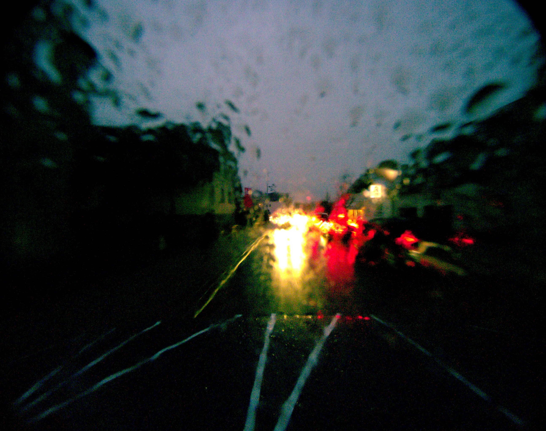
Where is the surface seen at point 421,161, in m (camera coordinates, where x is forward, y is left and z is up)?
(18.19, -14.00, 5.33)

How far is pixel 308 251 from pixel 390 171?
42339mm

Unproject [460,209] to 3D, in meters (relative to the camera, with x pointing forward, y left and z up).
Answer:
(12.03, -11.71, 0.53)

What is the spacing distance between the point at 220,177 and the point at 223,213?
9.55 feet

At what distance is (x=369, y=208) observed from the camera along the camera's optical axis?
25.1m

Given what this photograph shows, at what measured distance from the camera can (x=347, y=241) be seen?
12202 mm

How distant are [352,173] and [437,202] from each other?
9292 millimetres

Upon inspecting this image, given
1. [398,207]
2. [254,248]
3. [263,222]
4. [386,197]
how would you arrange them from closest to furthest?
[254,248], [398,207], [386,197], [263,222]

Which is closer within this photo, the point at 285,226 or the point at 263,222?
the point at 285,226

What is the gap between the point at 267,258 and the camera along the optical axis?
7602mm

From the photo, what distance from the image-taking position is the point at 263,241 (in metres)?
12.2

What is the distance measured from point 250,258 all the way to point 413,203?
1550 cm

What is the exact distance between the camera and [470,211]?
11.4 meters

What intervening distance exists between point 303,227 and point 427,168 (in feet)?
43.0

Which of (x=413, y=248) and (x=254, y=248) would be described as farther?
(x=254, y=248)

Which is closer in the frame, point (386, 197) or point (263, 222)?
point (386, 197)

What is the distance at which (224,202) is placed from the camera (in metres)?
16.4

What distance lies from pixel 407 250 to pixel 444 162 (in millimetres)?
15256

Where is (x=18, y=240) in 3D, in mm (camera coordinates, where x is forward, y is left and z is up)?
(4602, 6129, -549)

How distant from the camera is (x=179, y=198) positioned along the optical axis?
12.2 meters

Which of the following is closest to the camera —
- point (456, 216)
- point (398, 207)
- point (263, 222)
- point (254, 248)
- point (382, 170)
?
point (254, 248)

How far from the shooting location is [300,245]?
10.2 meters

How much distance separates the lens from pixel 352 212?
35.6 meters
